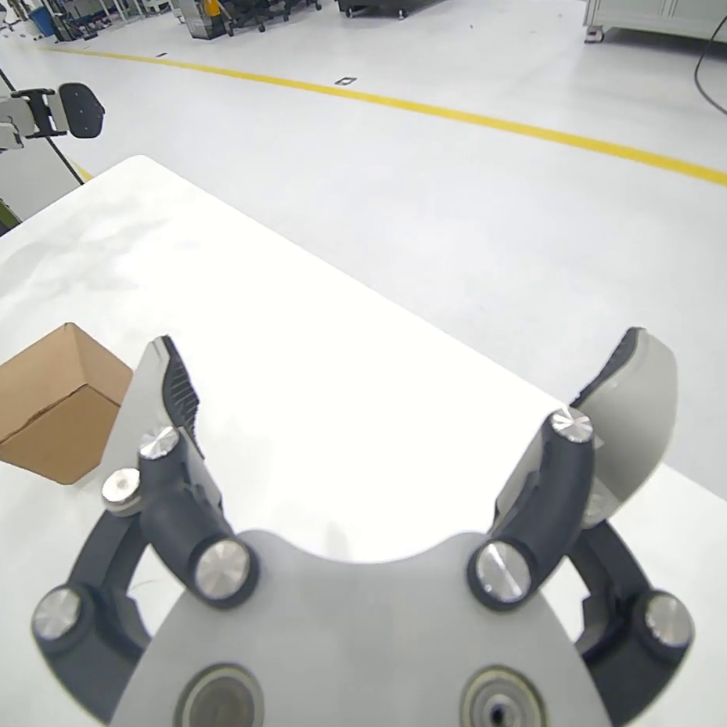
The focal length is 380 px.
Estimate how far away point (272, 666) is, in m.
0.05
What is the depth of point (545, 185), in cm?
140.8
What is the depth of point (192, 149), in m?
2.01
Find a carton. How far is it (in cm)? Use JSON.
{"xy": [52, 405], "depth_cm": 25.8}
